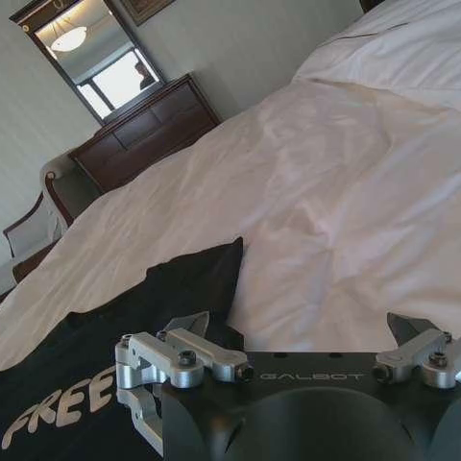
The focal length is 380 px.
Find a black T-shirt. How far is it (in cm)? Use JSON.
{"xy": [51, 408], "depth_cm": 44.6}
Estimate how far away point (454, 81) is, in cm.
47.5
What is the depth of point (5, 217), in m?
3.56
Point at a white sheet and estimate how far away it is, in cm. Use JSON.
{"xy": [374, 202], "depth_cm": 43.6}
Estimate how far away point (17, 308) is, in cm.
88.3
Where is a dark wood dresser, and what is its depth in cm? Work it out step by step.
Location: (175, 115)
Edges: (88, 175), (203, 98)
Size in pixels = √((203 - 88)² + (175 - 98)²) = 138 px
Real size ≈ 114.5 cm
Distance from the camera = focal length · real size / size in pixels = 380 · 114.5 / 138 = 315.3 cm
